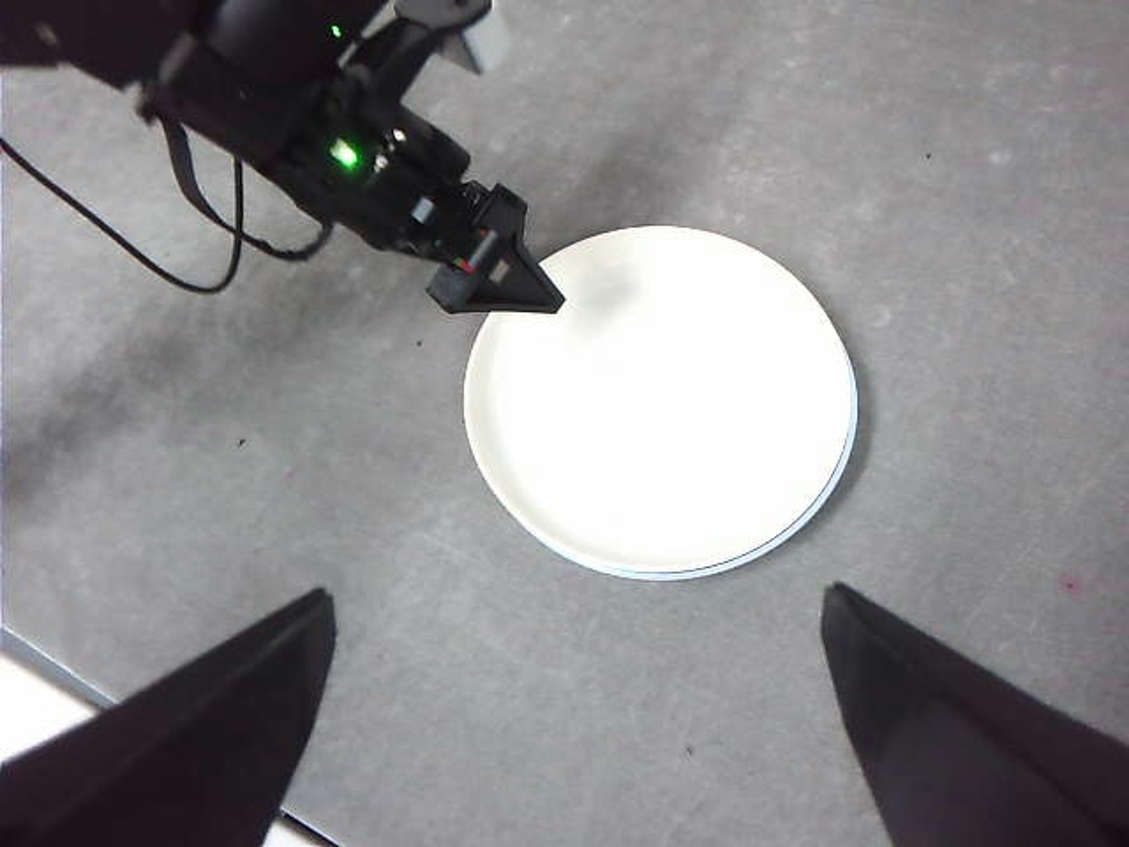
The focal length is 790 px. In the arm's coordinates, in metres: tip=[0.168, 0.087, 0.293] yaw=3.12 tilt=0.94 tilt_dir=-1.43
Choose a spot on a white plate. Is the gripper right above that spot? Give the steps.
White plate: pixel (662, 397)
Going straight down, the gripper lands at: (707, 807)
Error right in the image ≈ -0.007 m
Error up in the image ≈ 0.206 m
Image right, in the arm's axes = (cos(yaw), sin(yaw)) = (cos(3.12), sin(3.12)) = (-1.000, 0.022)
Image up, in the arm's axes = (-sin(yaw), cos(yaw)) = (-0.022, -1.000)
Move = error right × image right + error up × image up = -0.007 × (-1.000, 0.022) + 0.206 × (-0.022, -1.000) = (0.002, -0.206) m
Goal = tip + move = (0.168, 0.087) + (0.002, -0.206) = (0.170, -0.119) m
Length of the move = √(0.002² + (-0.206)²) = 0.206 m
Lined up (within 0.02 m)? 0.206 ≥ 0.02, so no
